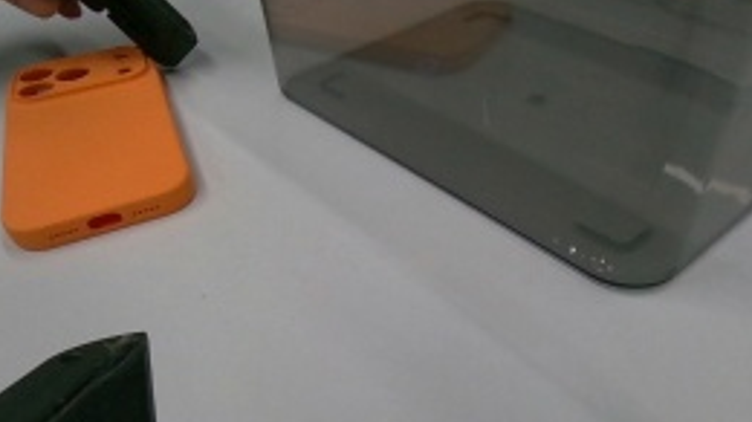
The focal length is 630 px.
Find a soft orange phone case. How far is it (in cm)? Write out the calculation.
Pixel: (94, 154)
Edges: (4, 167), (171, 118)
Apparent span = sqrt((171 - 4)^2 + (167 - 118)^2) = 174 px
True span ≈ 7.4 cm
Distance from the camera = focal length * true span / apparent span = 630 * 7.4 / 174 = 26.8 cm
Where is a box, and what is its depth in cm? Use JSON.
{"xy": [608, 93], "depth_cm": 17.8}
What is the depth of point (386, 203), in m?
0.255
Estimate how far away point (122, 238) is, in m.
0.251
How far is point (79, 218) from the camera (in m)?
0.244
